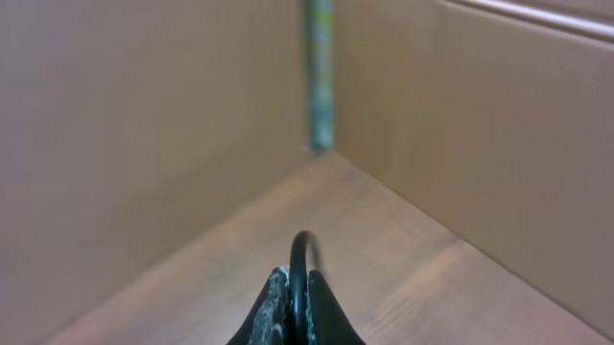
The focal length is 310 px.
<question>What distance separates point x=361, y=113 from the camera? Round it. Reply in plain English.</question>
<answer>The distance from the camera to point x=361, y=113 is 69 centimeters.</answer>
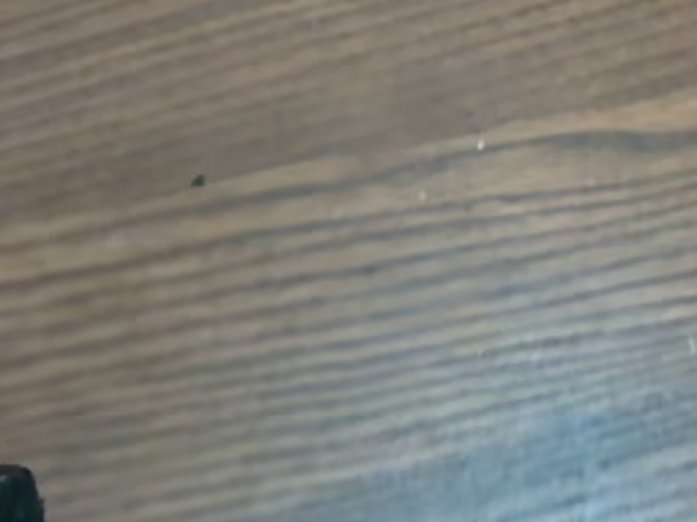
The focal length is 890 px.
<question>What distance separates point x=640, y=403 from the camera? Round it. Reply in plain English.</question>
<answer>The distance from the camera to point x=640, y=403 is 17 centimeters.</answer>
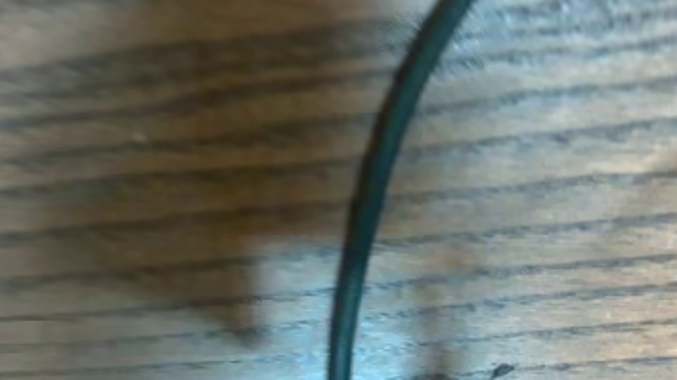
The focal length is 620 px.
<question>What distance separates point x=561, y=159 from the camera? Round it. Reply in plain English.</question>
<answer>The distance from the camera to point x=561, y=159 is 10 centimeters.</answer>
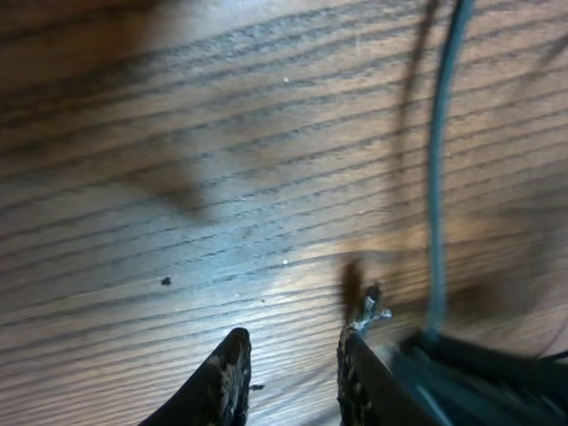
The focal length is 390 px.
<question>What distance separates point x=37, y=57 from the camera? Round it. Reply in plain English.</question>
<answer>The distance from the camera to point x=37, y=57 is 7 centimeters.</answer>
